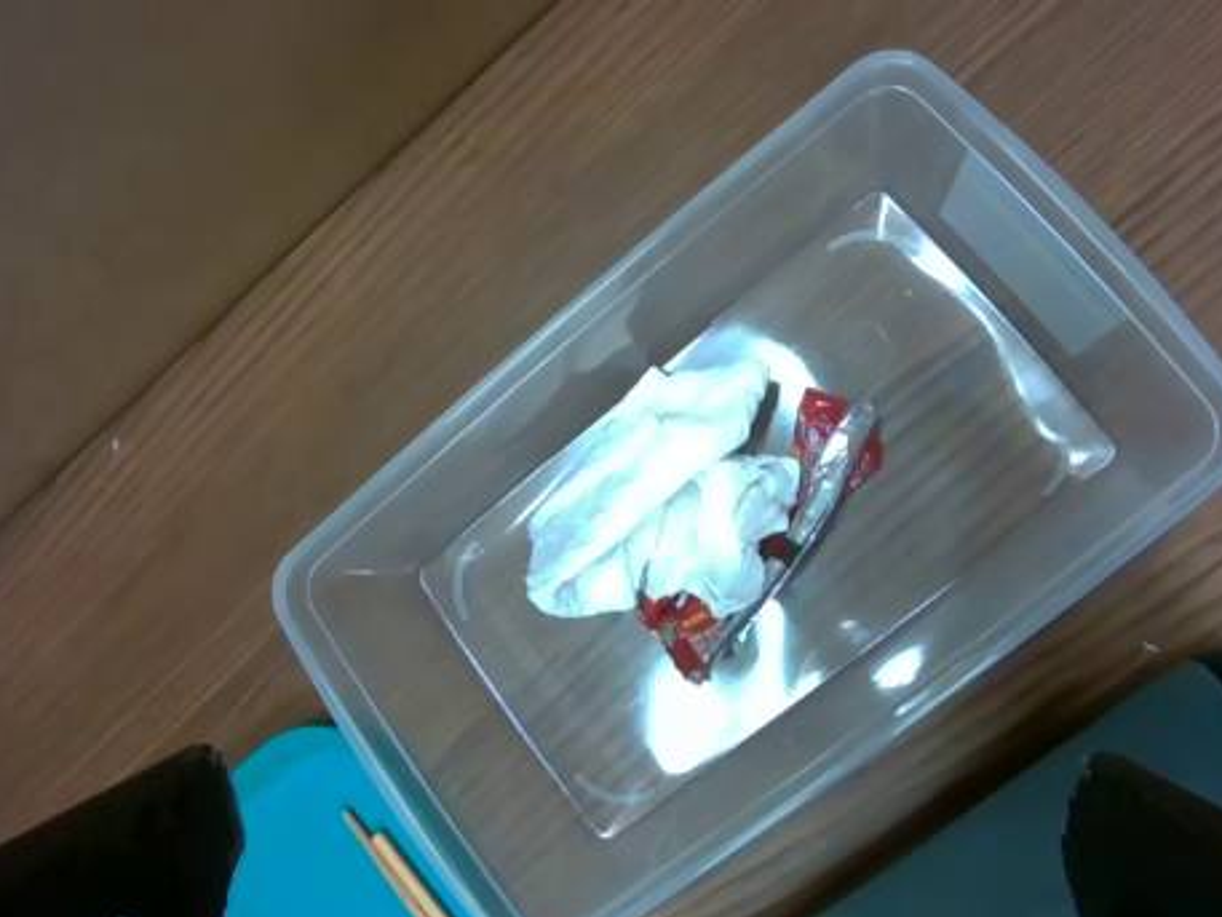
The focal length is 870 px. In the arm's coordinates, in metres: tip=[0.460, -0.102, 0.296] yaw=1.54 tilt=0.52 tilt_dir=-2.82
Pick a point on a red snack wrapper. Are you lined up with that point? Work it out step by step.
Red snack wrapper: at (830, 447)
Where the gripper would land: (782, 593)
Error right in the image: about 0.022 m
Error up in the image: about 0.064 m
Image right, in the arm's axes = (cos(yaw), sin(yaw)) = (cos(1.54), sin(1.54)) = (0.031, 1.000)
Image up, in the arm's axes = (-sin(yaw), cos(yaw)) = (-1.000, 0.031)
Move = error right * image right + error up * image up = 0.022 * (0.031, 1.000) + 0.064 * (-1.000, 0.031) = (-0.063, 0.024) m
Target = tip + move = (0.460, -0.102) + (-0.063, 0.024) = (0.397, -0.078) m
Distance to move = sqrt((-0.063)^2 + 0.024^2) = 0.067 m
Lined up (within 0.02 m)? 0.067 >= 0.02, so no
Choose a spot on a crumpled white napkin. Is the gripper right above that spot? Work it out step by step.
Crumpled white napkin: at (632, 495)
Where the gripper would land: (782, 593)
Error right in the image: about -0.061 m
Error up in the image: about 0.043 m
Image right, in the arm's axes = (cos(yaw), sin(yaw)) = (cos(1.54), sin(1.54)) = (0.031, 1.000)
Image up, in the arm's axes = (-sin(yaw), cos(yaw)) = (-1.000, 0.031)
Move = error right * image right + error up * image up = -0.061 * (0.031, 1.000) + 0.043 * (-1.000, 0.031) = (-0.045, -0.060) m
Target = tip + move = (0.460, -0.102) + (-0.045, -0.060) = (0.415, -0.162) m
Distance to move = sqrt((-0.045)^2 + (-0.060)^2) = 0.075 m
Lined up (within 0.02 m)? 0.075 >= 0.02, so no
